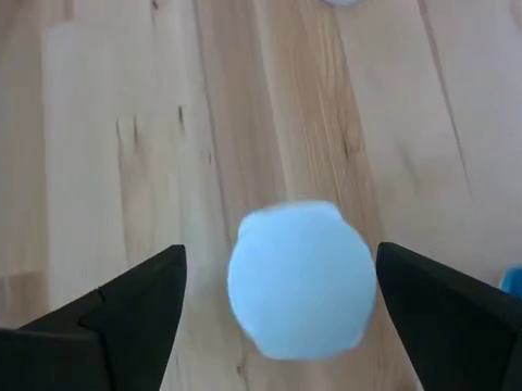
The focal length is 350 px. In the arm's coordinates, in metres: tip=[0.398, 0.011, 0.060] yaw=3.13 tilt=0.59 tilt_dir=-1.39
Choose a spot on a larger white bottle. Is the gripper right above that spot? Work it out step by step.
Larger white bottle: pixel (302, 278)
Where the gripper would land: (281, 260)
Offset right in the image ~ 0.006 m
Offset up in the image ~ -0.006 m
Image right, in the arm's axes = (cos(yaw), sin(yaw)) = (cos(3.13), sin(3.13)) = (-1.000, 0.012)
Image up, in the arm's axes = (-sin(yaw), cos(yaw)) = (-0.012, -1.000)
Move = offset right * image right + offset up * image up = 0.006 * (-1.000, 0.012) + (-0.006) * (-0.012, -1.000) = (-0.006, 0.006) m
Goal = tip + move = (0.398, 0.011) + (-0.006, 0.006) = (0.392, 0.017) m
Distance to move = sqrt((-0.006)**2 + 0.006**2) = 0.008 m
Lined up (within 0.02 m)? 0.008 < 0.02, so yes
